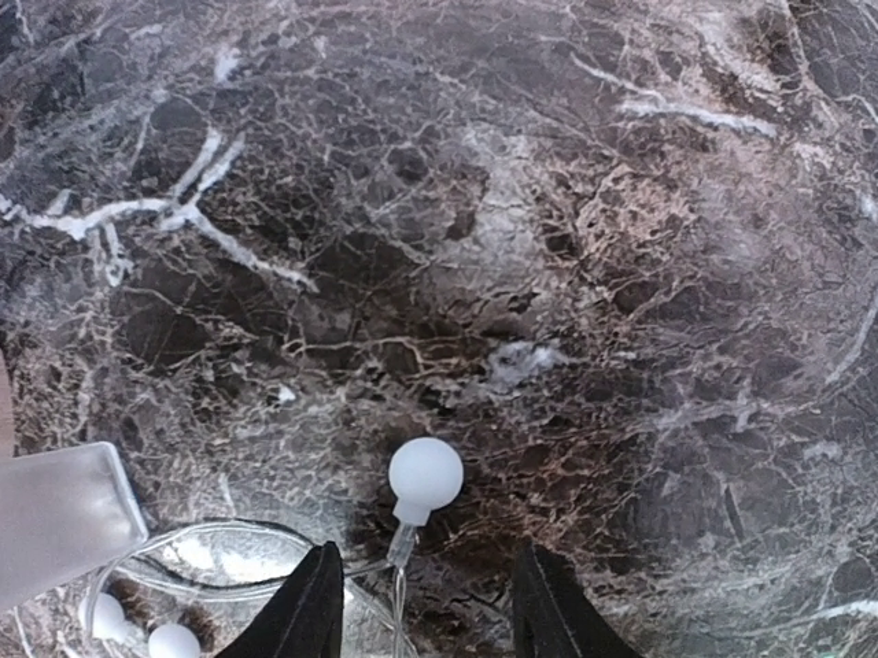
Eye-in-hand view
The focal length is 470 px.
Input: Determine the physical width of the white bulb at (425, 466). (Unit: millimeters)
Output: 16
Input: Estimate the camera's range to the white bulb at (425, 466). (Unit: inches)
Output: 3.9
